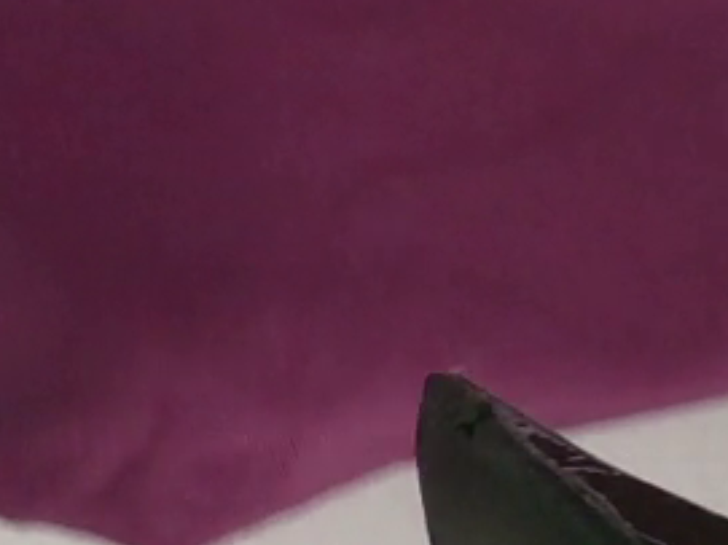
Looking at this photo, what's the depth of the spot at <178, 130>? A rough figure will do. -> Roughly 22 centimetres
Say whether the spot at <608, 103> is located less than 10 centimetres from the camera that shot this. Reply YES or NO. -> NO
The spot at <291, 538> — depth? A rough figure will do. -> Roughly 30 centimetres
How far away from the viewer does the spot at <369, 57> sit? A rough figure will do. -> Roughly 24 centimetres
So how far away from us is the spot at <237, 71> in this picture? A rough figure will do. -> Roughly 22 centimetres
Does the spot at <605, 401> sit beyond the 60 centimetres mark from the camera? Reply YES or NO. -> NO
